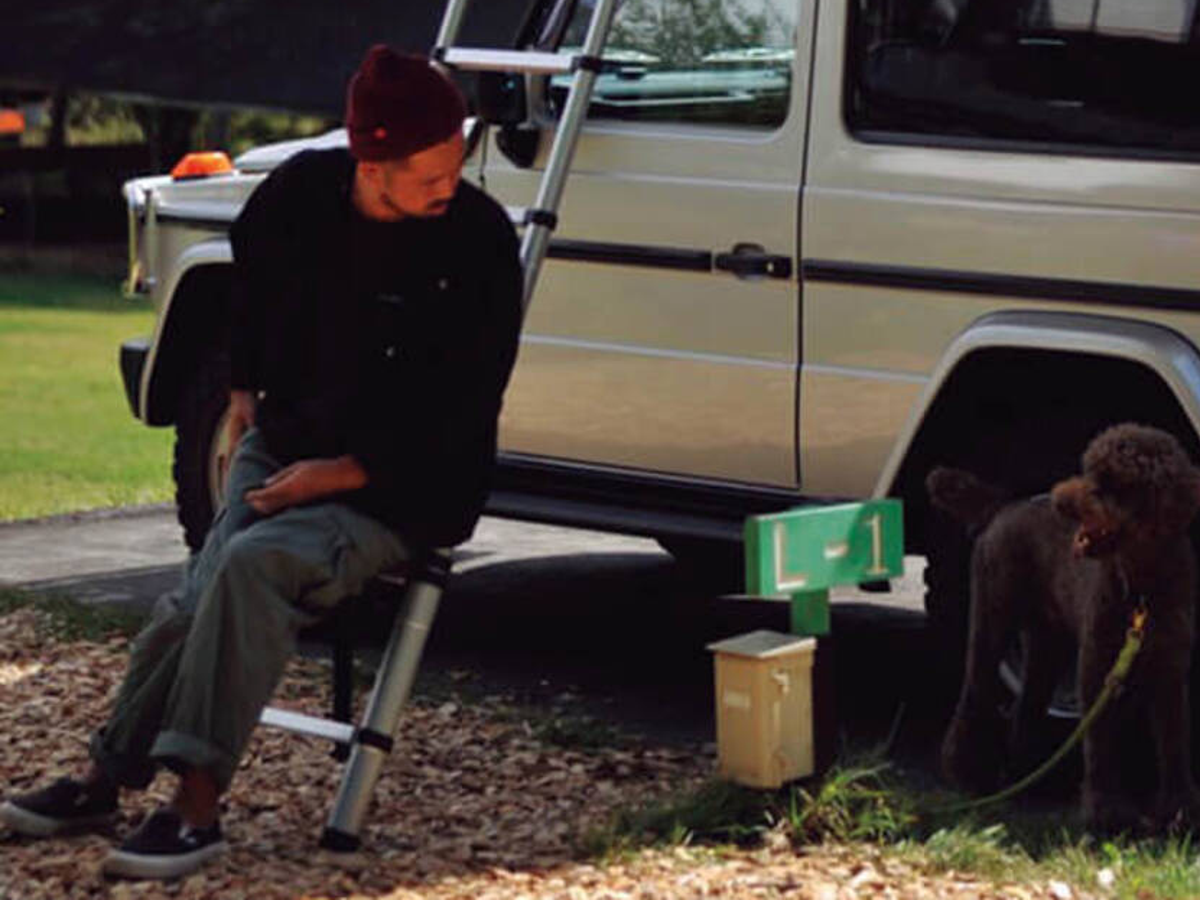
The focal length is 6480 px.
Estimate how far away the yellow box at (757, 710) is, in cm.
1339.8
